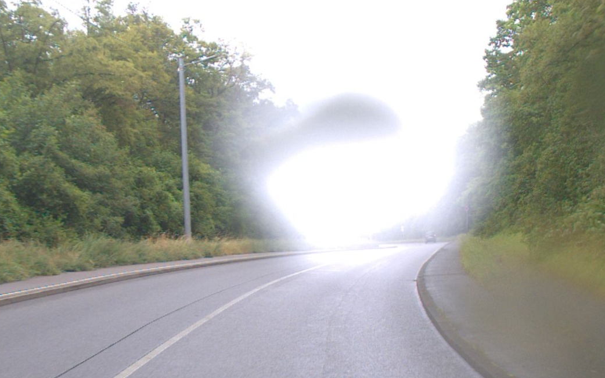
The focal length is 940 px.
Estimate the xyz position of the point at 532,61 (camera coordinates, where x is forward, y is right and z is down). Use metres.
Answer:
(26.80, 6.43, -3.41)

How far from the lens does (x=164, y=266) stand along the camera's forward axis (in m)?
30.1

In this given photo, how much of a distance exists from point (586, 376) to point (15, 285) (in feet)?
50.5

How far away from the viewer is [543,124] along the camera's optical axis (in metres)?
29.5

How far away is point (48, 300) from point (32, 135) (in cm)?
1661

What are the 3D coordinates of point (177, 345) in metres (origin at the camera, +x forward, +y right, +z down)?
(11.75, -1.59, 1.89)

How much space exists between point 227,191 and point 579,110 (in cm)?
3849

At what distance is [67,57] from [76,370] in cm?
3731

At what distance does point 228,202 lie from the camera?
207 feet

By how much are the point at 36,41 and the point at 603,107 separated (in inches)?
1121

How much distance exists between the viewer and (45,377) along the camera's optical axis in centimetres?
914

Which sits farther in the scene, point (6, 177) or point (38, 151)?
point (38, 151)

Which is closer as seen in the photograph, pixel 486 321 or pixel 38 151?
pixel 486 321

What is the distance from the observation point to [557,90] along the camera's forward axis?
28.8 meters

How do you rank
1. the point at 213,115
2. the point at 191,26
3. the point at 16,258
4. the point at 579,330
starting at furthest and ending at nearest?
the point at 213,115, the point at 191,26, the point at 16,258, the point at 579,330

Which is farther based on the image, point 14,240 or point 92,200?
point 92,200

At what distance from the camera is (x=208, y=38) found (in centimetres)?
7925

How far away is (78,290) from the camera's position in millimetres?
20354

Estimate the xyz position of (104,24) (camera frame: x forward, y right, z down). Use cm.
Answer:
(5221, -1111, -879)

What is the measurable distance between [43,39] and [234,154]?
29.6 meters

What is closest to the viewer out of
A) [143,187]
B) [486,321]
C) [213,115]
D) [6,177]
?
[486,321]

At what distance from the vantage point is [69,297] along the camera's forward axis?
1855 cm

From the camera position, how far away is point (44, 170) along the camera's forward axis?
32.2 meters
